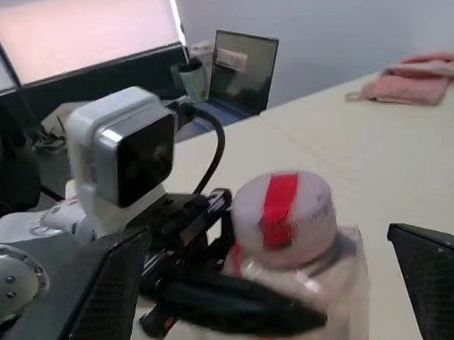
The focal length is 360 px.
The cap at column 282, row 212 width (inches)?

1.4 in

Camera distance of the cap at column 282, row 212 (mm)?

117 mm

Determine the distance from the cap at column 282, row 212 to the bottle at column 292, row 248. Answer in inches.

0.5 in

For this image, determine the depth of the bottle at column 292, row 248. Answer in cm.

12.1 cm

